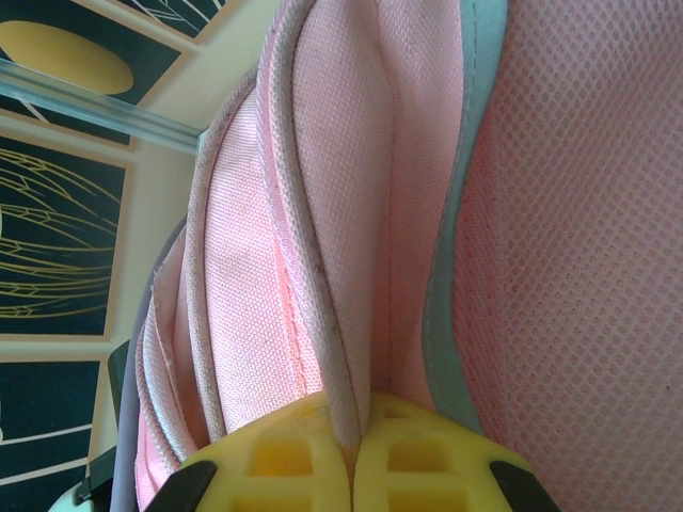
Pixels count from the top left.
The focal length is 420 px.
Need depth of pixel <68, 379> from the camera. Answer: approx. 0.689 m
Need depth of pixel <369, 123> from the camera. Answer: approx. 0.083 m
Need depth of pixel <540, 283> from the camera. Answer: approx. 0.090 m
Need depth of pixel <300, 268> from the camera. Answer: approx. 0.075 m
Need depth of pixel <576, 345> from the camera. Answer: approx. 0.087 m
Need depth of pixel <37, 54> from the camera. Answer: approx. 0.627 m
